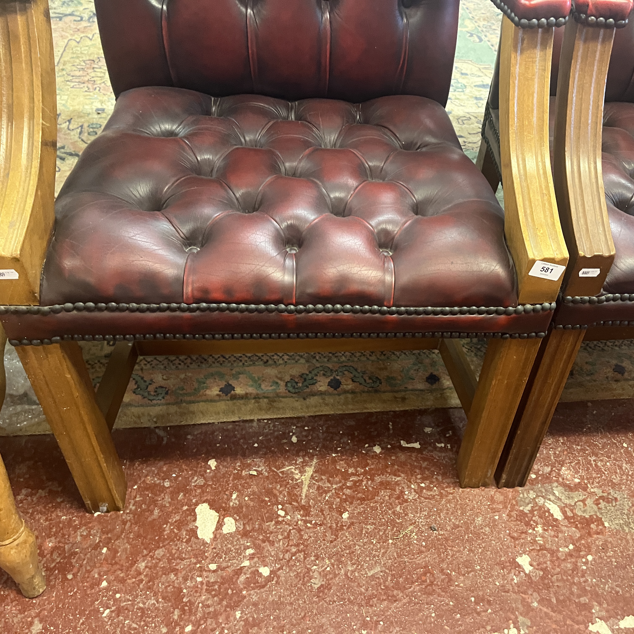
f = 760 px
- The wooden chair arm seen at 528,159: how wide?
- about 0.049 meters
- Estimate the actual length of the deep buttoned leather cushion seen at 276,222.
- about 0.478 meters
